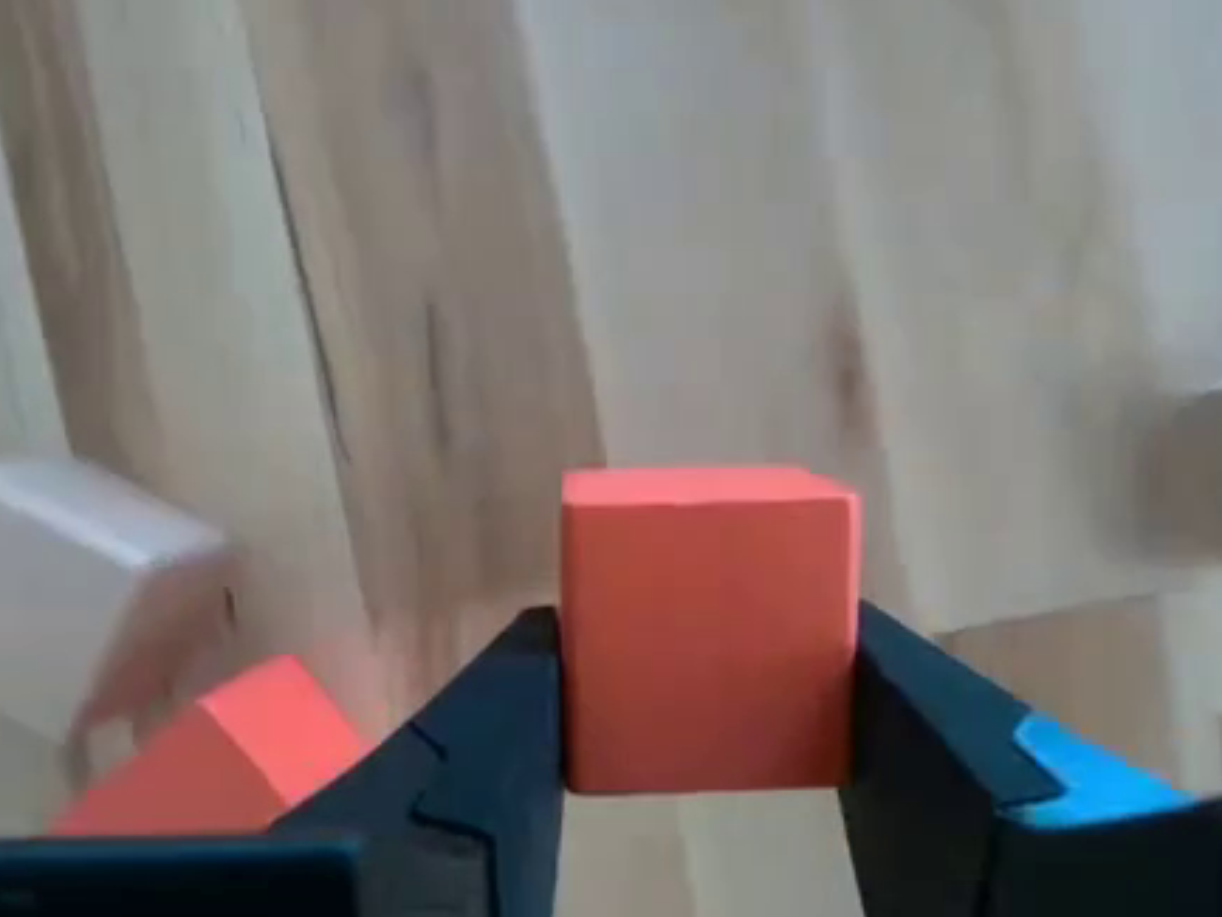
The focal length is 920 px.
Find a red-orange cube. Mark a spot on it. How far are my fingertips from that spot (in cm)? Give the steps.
Where the fingertips would meet: pixel (691, 642), depth ≈ 10.9 cm
Red-orange cube: pixel (712, 551), depth ≈ 9.0 cm
Ahead = object depth − fingertip depth = 9.0 − 10.9 = -1.9 cm
Right of the fingertips ≈ 0.0 cm
Down from the fingertips ≈ -1.2 cm
Straight-line distance = √(ahead² + right² + down²) = √((-1.9)² + 0.0² + (-1.2)²) = 2.2 cm
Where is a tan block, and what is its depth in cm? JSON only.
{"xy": [66, 574], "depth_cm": 12.4}
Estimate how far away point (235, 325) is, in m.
0.150
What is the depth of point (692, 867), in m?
0.152
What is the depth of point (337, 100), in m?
0.147
